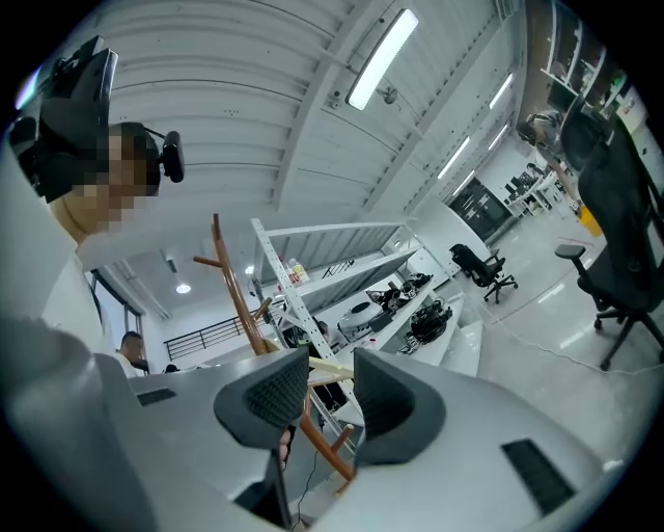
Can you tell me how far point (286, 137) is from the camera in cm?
127.2

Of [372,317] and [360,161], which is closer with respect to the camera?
[372,317]

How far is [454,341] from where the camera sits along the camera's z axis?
5.032 ft

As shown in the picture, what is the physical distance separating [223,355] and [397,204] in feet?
22.275

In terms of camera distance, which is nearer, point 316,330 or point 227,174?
point 316,330

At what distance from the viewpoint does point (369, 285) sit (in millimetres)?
1813

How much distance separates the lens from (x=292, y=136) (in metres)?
1.241

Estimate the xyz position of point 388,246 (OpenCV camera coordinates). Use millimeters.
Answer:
(893, -394, 2384)

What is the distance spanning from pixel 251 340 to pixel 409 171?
382.6 centimetres

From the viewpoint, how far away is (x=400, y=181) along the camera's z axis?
9.684 ft

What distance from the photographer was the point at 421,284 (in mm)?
1637

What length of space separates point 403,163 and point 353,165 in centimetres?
98.4

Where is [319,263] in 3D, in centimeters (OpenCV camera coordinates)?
(-13.9, -8.6, 163.4)

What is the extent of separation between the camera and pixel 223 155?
42.21 inches

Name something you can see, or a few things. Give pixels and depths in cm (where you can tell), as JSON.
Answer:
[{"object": "hanger", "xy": [329, 371]}, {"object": "rack pole", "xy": [233, 282], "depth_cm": 41.1}]

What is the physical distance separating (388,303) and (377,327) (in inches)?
20.83

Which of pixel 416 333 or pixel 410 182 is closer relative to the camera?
pixel 416 333

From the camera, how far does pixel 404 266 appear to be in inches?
87.39
